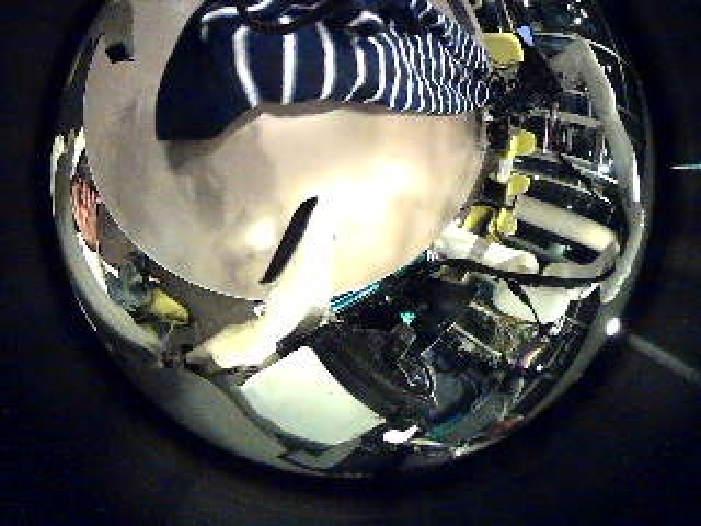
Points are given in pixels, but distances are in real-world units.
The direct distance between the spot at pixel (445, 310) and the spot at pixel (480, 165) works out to 41.6 centimeters.
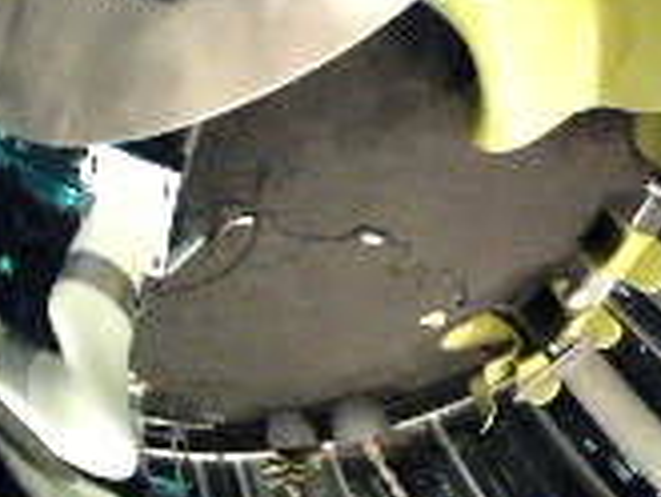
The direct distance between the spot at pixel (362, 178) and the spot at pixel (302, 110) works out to 38.6 centimeters.
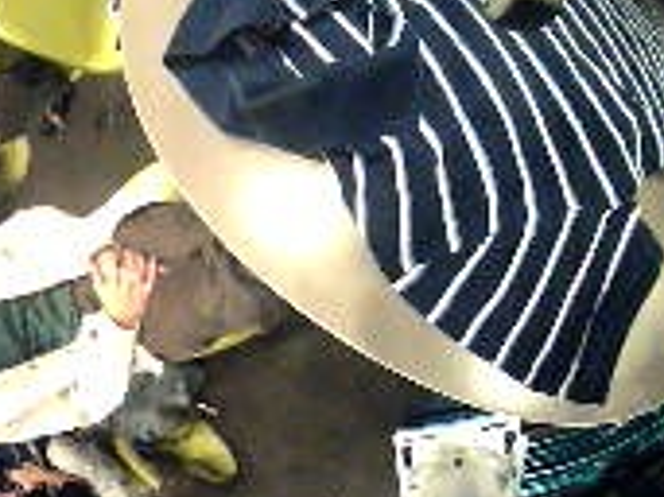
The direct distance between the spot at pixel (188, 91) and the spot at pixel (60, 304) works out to 56.1 centimeters.
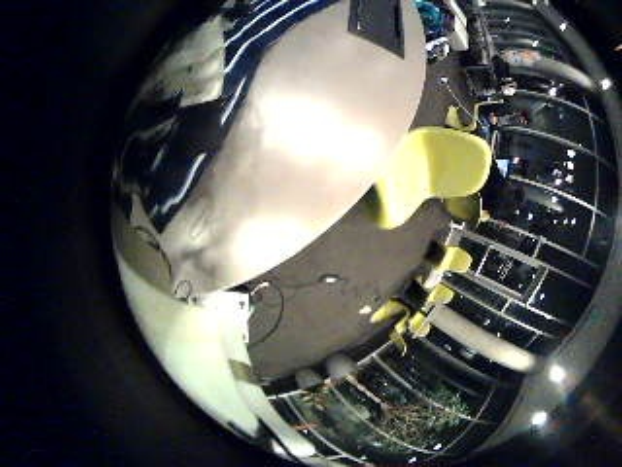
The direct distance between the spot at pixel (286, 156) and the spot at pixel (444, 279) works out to 427.4 centimeters.
